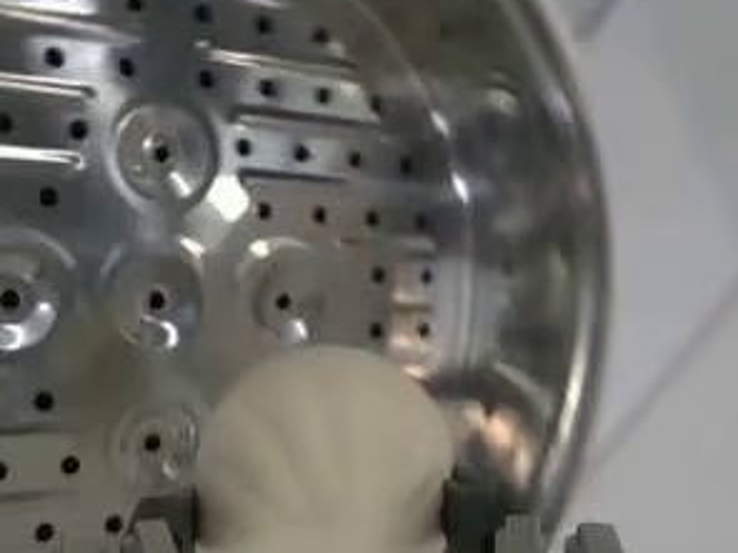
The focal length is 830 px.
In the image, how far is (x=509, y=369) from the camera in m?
0.336

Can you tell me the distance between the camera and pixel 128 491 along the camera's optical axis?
28.7 centimetres

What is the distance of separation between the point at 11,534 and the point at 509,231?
0.719ft

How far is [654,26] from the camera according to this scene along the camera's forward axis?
0.635 m

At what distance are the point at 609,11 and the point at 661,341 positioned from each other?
250 millimetres

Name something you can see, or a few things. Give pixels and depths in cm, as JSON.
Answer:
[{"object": "perforated steel tray", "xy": [56, 291], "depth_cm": 26.8}]

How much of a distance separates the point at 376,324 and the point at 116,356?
0.365 ft

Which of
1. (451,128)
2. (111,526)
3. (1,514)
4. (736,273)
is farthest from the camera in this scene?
(736,273)

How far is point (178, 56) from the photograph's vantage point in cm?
29.1

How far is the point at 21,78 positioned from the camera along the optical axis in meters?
0.261

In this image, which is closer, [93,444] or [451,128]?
[93,444]

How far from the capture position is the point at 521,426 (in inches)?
12.44

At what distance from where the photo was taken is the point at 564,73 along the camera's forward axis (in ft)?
0.963

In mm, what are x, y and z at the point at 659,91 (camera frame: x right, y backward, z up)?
(213, -642, 136)

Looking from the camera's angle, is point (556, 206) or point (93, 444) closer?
point (93, 444)

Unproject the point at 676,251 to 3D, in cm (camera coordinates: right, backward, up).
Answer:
(23.5, -66.3, 1.8)

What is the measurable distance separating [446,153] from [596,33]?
305 mm

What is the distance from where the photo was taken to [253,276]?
30.7cm
